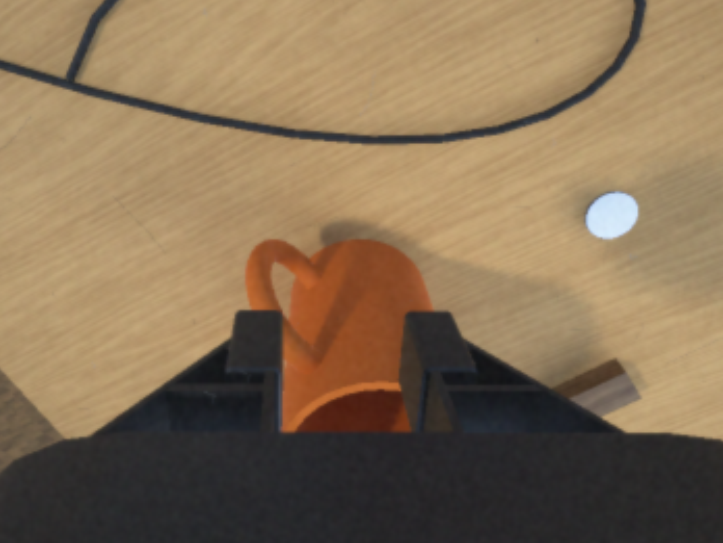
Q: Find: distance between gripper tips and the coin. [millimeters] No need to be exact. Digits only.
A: 203
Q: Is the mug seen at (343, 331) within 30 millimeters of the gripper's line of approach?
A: Nope.
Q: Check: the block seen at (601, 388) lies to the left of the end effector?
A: Nope.
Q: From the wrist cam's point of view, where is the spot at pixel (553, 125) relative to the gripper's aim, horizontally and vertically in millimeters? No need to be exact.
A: 105 to the right, 8 up
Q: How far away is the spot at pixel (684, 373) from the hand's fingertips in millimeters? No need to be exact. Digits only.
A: 276
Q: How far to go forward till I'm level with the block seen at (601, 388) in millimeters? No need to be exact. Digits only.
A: 135
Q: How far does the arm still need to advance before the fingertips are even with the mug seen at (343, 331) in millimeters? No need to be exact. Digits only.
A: 78
